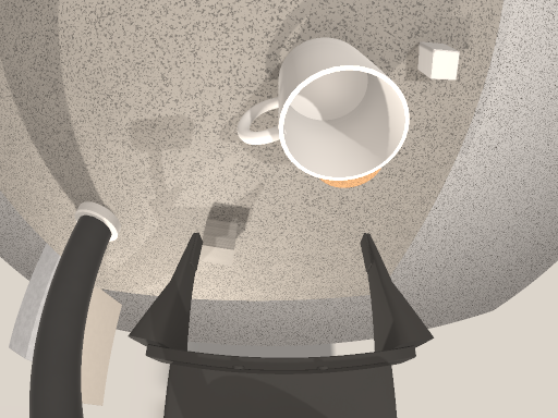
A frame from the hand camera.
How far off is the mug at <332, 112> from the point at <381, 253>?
~31.0 centimeters
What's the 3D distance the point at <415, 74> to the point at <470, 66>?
~7.0 centimeters
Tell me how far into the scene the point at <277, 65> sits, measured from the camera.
~20.3 centimeters
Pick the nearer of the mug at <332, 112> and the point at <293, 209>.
The mug at <332, 112>
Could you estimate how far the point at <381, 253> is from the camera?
~44.4 centimeters
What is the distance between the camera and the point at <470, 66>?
~18.1 centimeters
